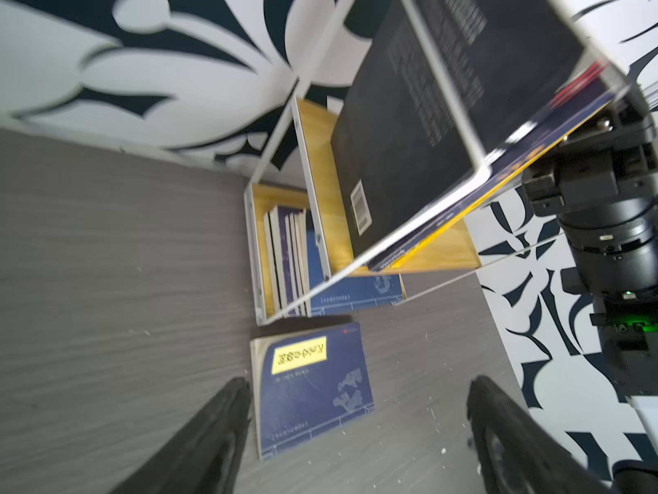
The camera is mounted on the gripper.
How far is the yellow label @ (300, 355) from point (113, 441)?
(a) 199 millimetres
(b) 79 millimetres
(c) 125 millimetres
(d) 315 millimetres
a
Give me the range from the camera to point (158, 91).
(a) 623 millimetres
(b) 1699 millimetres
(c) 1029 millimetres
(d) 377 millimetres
d
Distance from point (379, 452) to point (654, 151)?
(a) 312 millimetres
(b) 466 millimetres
b
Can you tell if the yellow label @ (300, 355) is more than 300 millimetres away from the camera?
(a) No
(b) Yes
b
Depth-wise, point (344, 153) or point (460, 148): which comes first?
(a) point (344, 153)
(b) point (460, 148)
b
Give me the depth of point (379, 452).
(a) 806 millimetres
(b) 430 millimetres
b
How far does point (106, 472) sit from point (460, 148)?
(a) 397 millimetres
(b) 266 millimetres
a
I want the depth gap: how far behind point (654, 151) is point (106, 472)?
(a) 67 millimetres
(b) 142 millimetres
b
